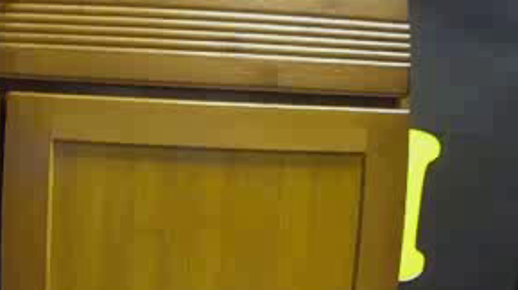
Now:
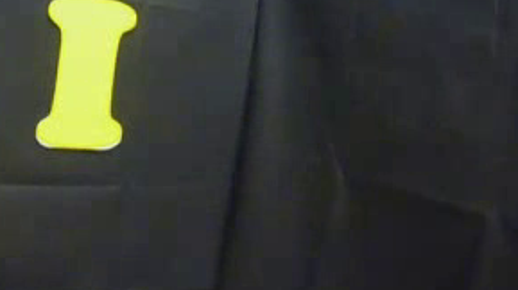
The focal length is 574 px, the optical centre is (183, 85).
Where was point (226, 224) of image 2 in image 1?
out of view
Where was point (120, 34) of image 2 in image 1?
[427, 164]
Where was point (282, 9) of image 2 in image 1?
out of view
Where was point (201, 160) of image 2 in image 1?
[492, 281]
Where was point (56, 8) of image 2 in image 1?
hidden
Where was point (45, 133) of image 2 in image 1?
hidden
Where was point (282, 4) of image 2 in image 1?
out of view
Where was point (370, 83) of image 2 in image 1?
out of view
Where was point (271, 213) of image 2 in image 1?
out of view
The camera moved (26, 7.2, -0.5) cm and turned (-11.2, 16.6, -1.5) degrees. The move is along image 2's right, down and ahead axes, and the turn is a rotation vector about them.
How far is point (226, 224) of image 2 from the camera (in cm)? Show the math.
Same point in image 1: out of view, so can't triangulate
Depth by eye ~ 123.6 cm
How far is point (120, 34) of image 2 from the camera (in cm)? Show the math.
Same point in image 1: (427, 164)
Lens distortion: too large to triangulate
Depth by eye ~ 108.1 cm
